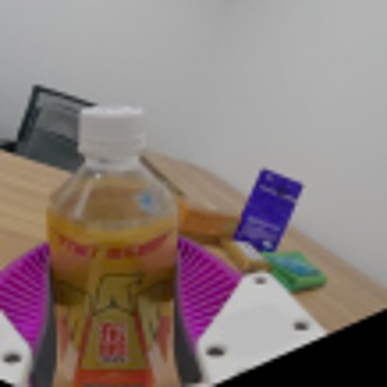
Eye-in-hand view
Which object lies further away from the lens, point x=207, y=76 or the purple box at x=268, y=207?
=> point x=207, y=76
What's the depth of point x=218, y=76 in this frame?
=> about 200 centimeters
What's the distance to point x=211, y=47 from the camera position?
=> about 210 centimeters
